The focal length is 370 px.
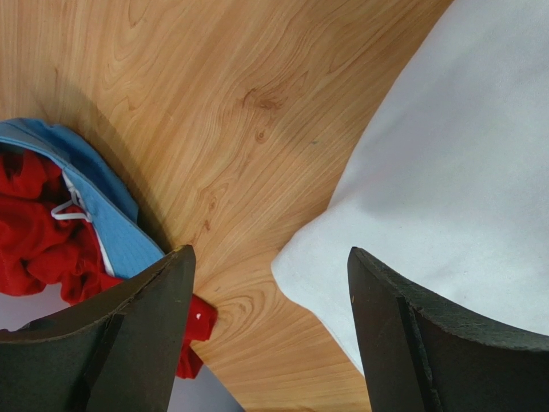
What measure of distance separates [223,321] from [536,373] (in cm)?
31.1

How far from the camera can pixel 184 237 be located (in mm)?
303

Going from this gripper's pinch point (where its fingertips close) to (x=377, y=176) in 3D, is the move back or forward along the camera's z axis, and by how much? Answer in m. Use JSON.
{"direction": "forward", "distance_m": 0.029}

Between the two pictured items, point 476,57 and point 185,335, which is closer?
point 476,57

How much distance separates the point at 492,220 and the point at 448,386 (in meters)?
0.115

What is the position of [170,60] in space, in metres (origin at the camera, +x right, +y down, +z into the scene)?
(-0.062, -0.086, 0.219)

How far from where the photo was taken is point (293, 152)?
0.657 feet

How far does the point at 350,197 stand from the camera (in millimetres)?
191

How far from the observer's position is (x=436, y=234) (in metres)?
0.176

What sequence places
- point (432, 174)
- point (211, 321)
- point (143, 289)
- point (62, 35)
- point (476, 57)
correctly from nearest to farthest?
point (143, 289)
point (476, 57)
point (432, 174)
point (62, 35)
point (211, 321)

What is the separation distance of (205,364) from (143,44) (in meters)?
0.322

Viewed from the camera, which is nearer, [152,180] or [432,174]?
[432,174]

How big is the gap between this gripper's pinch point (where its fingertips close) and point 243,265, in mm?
130

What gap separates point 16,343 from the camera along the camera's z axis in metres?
0.046

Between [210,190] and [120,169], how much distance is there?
0.330 feet

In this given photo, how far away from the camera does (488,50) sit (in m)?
0.130

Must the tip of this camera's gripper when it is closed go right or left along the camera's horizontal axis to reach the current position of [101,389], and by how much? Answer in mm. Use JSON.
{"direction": "left", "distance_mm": 31}

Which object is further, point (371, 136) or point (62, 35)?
point (62, 35)

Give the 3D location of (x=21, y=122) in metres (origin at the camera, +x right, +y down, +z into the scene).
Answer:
(-0.213, -0.070, 0.309)

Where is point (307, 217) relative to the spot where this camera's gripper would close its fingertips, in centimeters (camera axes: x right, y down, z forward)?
(2.0, -1.4, 6.8)

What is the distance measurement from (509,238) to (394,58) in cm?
9.0

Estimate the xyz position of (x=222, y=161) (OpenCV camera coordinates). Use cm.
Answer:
(-3.3, -2.8, 23.5)

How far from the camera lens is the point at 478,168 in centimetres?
15.1

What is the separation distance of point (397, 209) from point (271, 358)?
199 mm

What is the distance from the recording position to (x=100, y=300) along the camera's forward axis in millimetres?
89

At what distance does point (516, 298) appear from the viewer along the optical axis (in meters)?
0.168

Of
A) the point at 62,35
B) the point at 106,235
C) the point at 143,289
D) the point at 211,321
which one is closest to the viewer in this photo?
the point at 143,289
